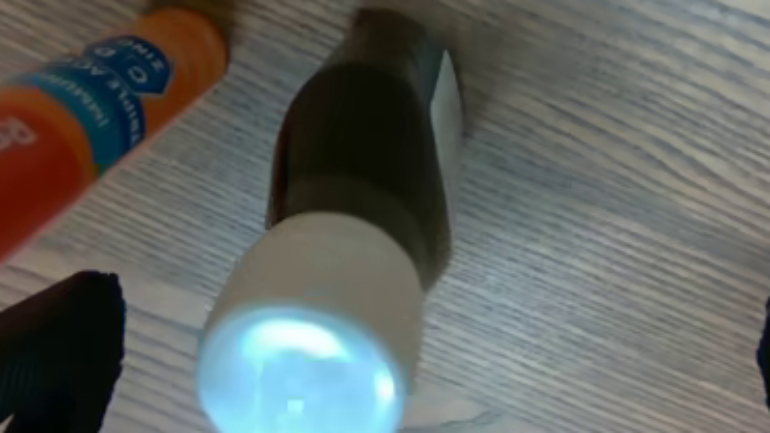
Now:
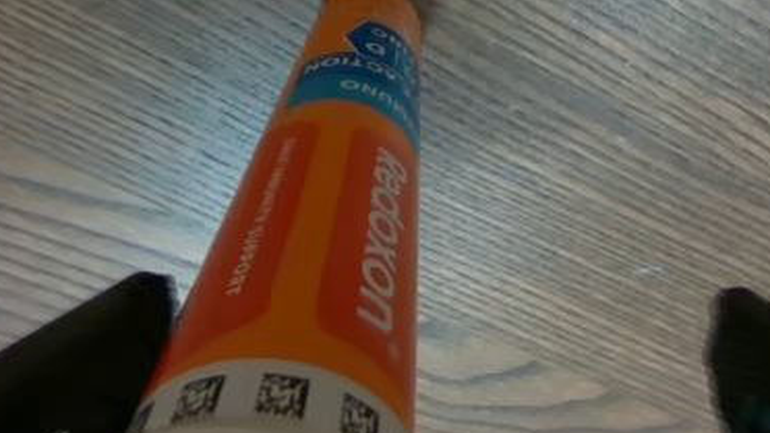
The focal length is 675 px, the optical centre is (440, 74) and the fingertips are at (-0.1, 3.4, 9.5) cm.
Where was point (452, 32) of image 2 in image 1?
[255, 49]
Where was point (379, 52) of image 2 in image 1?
[105, 55]
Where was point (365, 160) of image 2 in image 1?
out of view
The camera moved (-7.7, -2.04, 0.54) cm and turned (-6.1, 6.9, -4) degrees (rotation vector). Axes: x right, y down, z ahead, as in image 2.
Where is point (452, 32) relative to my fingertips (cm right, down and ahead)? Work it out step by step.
Same point in image 1: (255, 49)
Lens distortion: small
Without the rotation = (255, 49) rotated by (6.1, -6.9, 4) degrees = (166, -43)
Parallax in x = 166 - 452 = -286 px
Pixels from centre = 166 - 440 = -274 px
Depth = (focal length * move right - pixels from centre * move ahead) / parallax = (675 * (-7.7) - (-274) * 0.54) / (-286) = (-5197.5 - (-147.96)) / (-286) = -5049.54 / (-286) = 17.7 cm
Right of the camera = (x - centre x) * depth / focal length = (452 - 440) * 17.7 / 675 = 0.3 cm
Down from the camera = (y - centre y) * depth / focal length = (32 - 74) * 17.7 / 675 = -1.1 cm
From the fingertips = (right, down, depth) - fingertips = (0.3, -1.1, 17.7) - (-0.1, 3.4, 9.5) = (0.4, -4.5, 8.2) cm
Is that point where the fingertips would close? no
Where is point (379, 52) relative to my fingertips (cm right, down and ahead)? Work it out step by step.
Same point in image 1: (105, 55)
Lens distortion: small
Without the rotation = (105, 55) rotated by (6.1, -6.9, 4) degrees = (-3, -50)
Parallax in x = -3 - 379 = -382 px
Pixels from centre = -3 - 440 = -443 px
Depth = (focal length * move right - pixels from centre * move ahead) / parallax = (675 * (-7.7) - (-443) * 0.54) / (-382) = (-5197.5 - (-239.22)) / (-382) = -4958.28 / (-382) = 13.0 cm
Right of the camera = (x - centre x) * depth / focal length = (379 - 440) * 13.0 / 675 = -1.2 cm
Down from the camera = (y - centre y) * depth / focal length = (52 - 74) * 13.0 / 675 = -0.4 cm
From the fingertips = (right, down, depth) - fingertips = (-1.2, -0.4, 13.0) - (-0.1, 3.4, 9.5) = (-1.1, -3.8, 3.5) cm
Is that point where the fingertips would close? no
